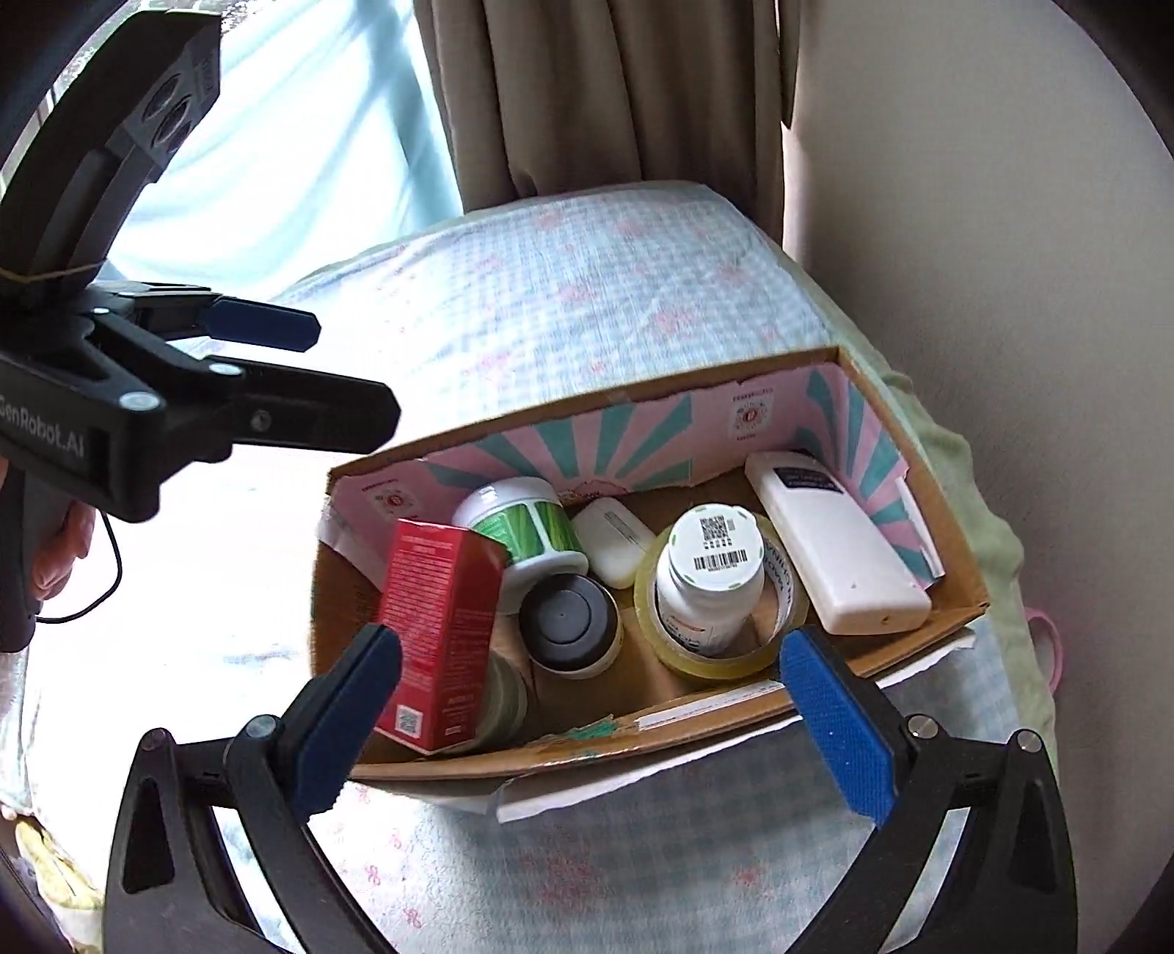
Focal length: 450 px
**Should a rope on the white remote be pulled leftwards to centre it in the frame?**
yes

**To give the white remote more sideways clearance from the black-lidded jar near [569, 624], which way should the white remote be slid in the image, right or left?**
right

